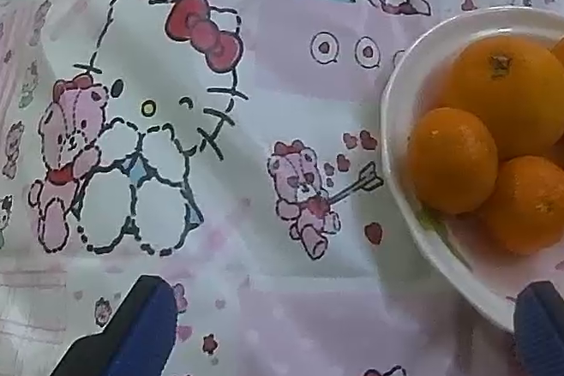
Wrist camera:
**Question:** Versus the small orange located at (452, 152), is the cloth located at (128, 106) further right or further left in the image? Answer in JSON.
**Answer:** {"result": "left"}

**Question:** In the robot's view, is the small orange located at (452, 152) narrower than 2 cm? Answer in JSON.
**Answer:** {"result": false}

